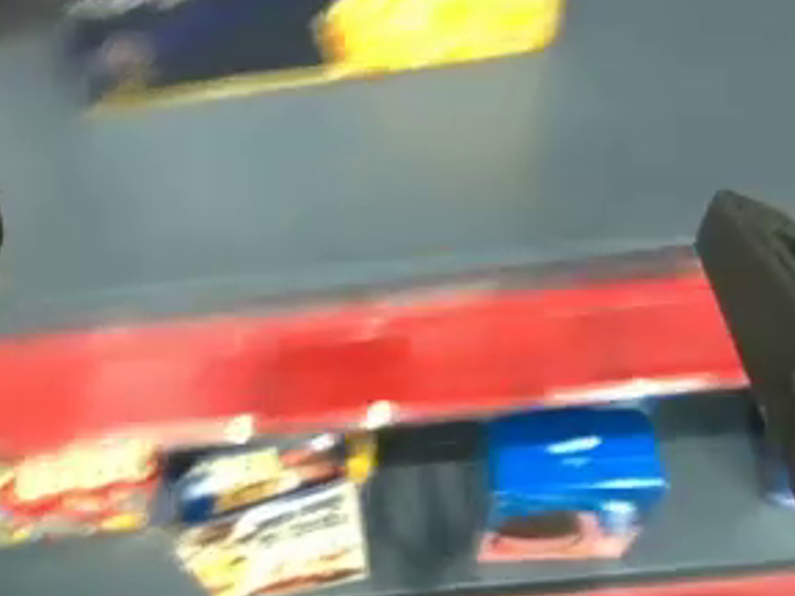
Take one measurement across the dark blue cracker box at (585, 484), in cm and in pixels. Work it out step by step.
Real size ≈ 9.6 cm
Edge pixels: (489, 484), (663, 484)
Size in pixels = 663 - 489 = 174 px
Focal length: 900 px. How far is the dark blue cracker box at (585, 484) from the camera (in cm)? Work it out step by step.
Distance = focal length * real size / size in pixels = 900 * 9.6 / 174 = 49.7 cm
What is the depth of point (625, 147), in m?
0.274
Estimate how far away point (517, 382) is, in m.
0.268
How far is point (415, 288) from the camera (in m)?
0.256
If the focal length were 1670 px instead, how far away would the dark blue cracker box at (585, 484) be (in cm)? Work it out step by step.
Distance = focal length * real size / size in pixels = 1670 * 9.6 / 174 = 92.1 cm
